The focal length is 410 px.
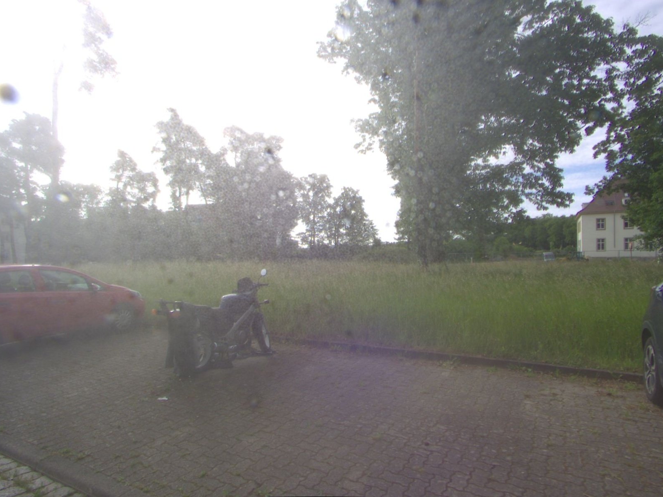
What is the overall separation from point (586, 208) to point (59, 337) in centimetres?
9317

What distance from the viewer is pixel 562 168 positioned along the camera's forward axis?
24.1 metres

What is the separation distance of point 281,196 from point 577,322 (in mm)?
53537

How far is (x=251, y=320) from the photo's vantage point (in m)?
6.01

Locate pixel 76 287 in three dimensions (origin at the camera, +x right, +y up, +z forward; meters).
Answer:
(-4.99, -0.72, 7.72)

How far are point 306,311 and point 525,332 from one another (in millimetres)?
3683

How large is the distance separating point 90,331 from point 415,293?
679cm

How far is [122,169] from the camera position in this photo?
248 ft

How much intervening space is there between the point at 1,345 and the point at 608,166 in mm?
51775

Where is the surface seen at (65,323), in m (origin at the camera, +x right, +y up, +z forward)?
(-4.86, -1.32, 7.20)

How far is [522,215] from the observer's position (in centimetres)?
2673

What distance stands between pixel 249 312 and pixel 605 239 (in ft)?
300

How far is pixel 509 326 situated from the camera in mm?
6090

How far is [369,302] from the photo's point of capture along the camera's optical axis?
7553 mm

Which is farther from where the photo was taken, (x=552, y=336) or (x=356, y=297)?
(x=356, y=297)

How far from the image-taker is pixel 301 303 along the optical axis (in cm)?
780

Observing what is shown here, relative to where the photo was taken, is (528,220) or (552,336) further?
(528,220)

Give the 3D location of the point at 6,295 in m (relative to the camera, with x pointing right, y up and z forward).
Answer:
(-5.31, -0.74, 6.42)

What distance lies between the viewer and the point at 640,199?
45.3 meters

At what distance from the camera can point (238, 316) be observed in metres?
5.76

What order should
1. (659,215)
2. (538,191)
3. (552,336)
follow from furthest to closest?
(659,215), (538,191), (552,336)

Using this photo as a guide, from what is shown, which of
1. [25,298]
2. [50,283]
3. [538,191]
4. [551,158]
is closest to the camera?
[25,298]

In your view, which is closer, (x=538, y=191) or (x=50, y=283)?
(x=50, y=283)
